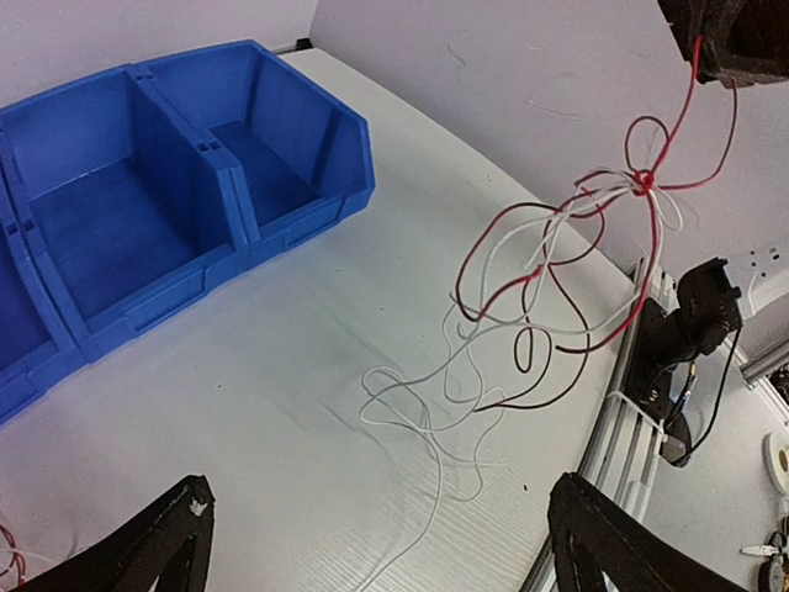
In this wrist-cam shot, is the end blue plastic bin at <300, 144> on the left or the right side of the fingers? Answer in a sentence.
In the photo, the end blue plastic bin at <300, 144> is found to the left of the gripper.

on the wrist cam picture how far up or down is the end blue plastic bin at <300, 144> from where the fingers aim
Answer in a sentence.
Seen from the wrist camera, the end blue plastic bin at <300, 144> sits off the gripper axis vertically, at 4.4 cm up.

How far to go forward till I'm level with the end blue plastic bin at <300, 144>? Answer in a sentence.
Projected onto the approach axis, the distance from the fingertips to the end blue plastic bin at <300, 144> comes to 40.1 cm.

